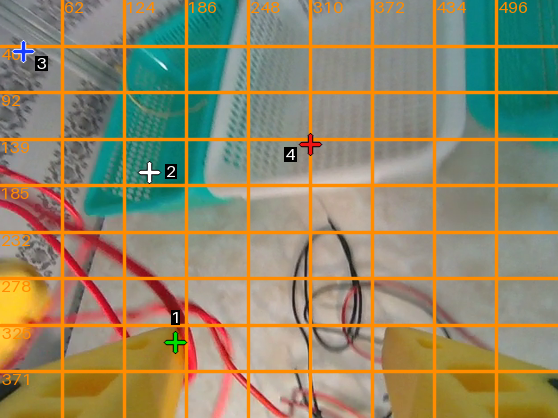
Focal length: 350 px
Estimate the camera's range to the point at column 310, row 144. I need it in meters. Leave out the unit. 0.449
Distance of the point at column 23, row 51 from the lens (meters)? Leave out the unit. 0.691
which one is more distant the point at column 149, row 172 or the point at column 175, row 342 point at column 149, row 172
